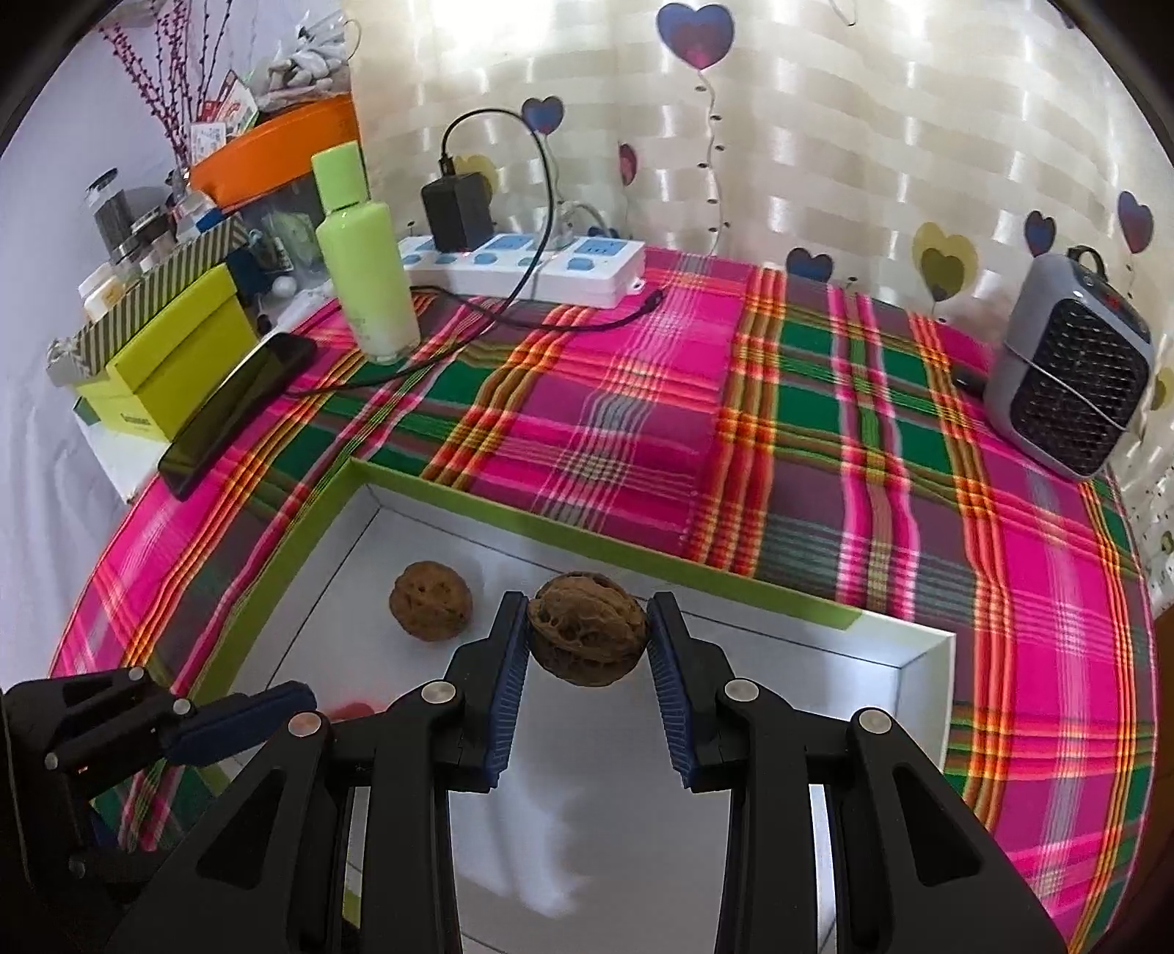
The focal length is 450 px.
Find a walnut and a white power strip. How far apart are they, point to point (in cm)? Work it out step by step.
Walnut: at (588, 630), depth ≈ 10.3 cm
White power strip: at (593, 273), depth ≈ 28.0 cm
Difference across the image ≈ 18.1 cm
Depth difference = 28.0 - 10.3 = 17.7 cm
Straight-line distance = √(difference across the image² + depth difference²) = √(18.1² + 17.7²) = 25.3 cm
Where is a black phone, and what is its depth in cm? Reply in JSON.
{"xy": [271, 369], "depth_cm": 27.5}
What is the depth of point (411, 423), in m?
0.235
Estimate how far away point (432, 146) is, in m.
0.369
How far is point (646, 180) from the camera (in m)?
0.334
